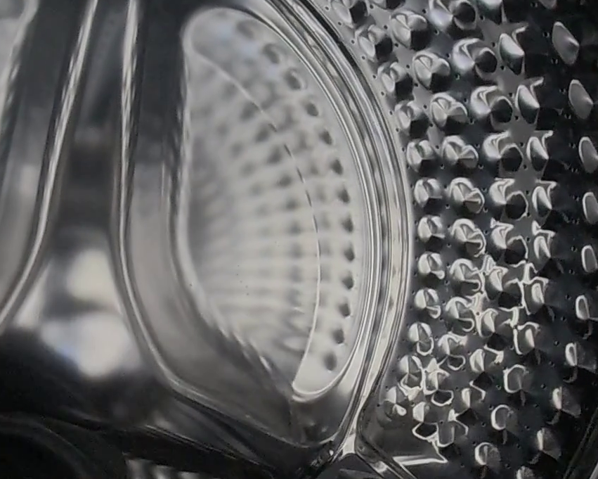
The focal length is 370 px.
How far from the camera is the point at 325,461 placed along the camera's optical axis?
29.6cm

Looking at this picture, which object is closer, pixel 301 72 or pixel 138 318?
pixel 138 318

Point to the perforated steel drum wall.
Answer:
[497, 122]

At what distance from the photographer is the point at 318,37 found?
247mm

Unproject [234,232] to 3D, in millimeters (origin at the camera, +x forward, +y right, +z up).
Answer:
(233, -40, 5)

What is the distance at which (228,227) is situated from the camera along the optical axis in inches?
9.04

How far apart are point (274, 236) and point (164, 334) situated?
0.347ft

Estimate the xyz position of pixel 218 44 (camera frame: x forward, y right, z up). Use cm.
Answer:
(22.2, -4.3, 12.6)

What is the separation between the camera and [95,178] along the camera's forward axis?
0.536ft

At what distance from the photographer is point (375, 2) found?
212mm

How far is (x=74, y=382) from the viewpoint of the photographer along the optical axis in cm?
14.9

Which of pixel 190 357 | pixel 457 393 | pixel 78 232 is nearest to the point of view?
pixel 78 232

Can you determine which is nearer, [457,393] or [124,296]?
[124,296]

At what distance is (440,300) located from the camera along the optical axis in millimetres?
281

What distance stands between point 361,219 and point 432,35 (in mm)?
141

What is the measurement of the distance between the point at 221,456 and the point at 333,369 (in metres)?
0.116

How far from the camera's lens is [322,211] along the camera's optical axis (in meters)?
0.286

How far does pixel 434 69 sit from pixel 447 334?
0.577 ft
